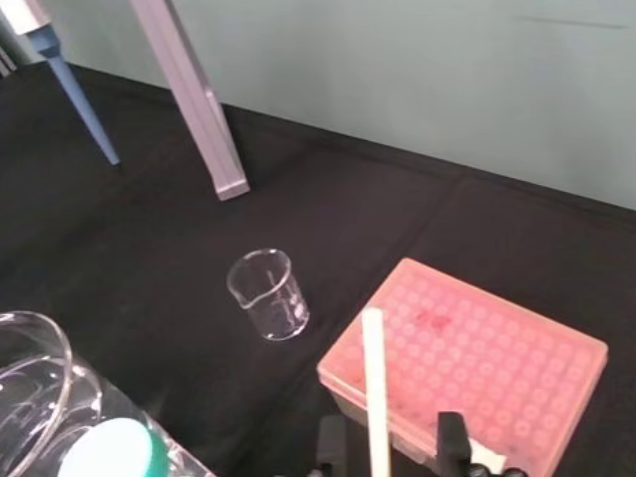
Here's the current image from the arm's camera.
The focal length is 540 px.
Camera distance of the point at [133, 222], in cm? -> 46.9 centimeters.
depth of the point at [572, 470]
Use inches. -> 10.1 inches.
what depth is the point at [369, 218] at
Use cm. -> 40.6 centimeters.
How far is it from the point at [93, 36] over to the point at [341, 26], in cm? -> 71.2 centimeters.
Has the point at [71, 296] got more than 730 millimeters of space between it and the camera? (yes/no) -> No.
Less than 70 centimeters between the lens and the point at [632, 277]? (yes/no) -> Yes.
